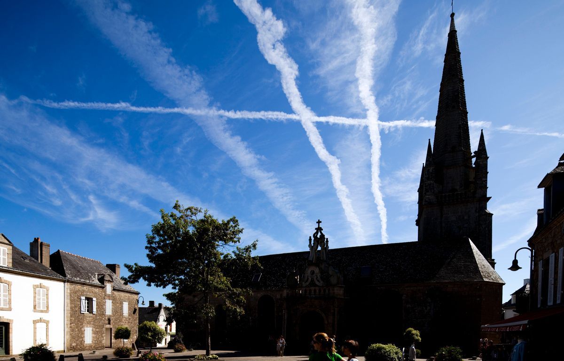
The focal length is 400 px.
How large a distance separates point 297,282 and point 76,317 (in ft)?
57.9

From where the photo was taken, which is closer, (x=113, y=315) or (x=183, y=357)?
(x=183, y=357)

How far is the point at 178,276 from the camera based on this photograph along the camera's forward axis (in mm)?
23281

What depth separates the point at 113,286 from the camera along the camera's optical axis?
3703 cm

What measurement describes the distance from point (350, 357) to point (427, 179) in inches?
1276

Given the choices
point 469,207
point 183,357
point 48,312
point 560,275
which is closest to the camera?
point 560,275

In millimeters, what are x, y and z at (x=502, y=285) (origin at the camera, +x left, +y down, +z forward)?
(-14506, 6920, 26281)

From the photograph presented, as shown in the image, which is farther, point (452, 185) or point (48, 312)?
point (452, 185)

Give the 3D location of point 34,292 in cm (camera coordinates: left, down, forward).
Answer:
(1702, 766, 2739)

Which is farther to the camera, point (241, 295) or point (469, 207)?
point (469, 207)

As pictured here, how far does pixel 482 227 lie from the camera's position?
32531mm

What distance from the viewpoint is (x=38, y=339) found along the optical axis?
2712cm

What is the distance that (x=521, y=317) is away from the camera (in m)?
13.9

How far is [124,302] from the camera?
38719 millimetres

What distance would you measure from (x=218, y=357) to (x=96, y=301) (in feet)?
48.5

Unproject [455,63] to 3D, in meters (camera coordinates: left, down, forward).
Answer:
(-16.60, -11.21, 38.12)

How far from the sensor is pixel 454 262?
2758 cm

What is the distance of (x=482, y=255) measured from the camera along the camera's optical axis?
98.1 ft

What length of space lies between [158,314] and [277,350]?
3843 centimetres

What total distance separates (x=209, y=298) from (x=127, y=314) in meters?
10.2

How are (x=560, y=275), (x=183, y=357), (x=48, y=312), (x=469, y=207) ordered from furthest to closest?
(x=469, y=207) > (x=48, y=312) > (x=183, y=357) > (x=560, y=275)

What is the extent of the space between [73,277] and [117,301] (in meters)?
6.49

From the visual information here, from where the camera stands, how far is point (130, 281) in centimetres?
2327
